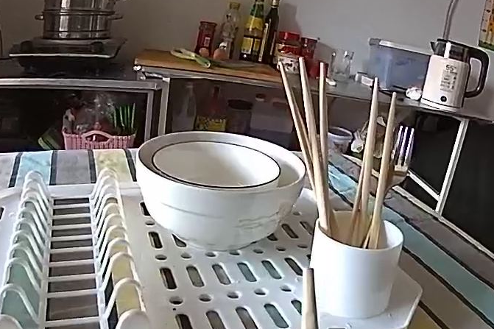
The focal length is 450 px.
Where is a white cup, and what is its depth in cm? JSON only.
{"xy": [353, 280], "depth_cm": 32.4}
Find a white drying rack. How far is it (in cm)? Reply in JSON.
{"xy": [54, 286], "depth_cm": 30.5}
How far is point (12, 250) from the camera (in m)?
0.28
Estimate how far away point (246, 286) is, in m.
0.36
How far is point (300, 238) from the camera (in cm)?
45.2
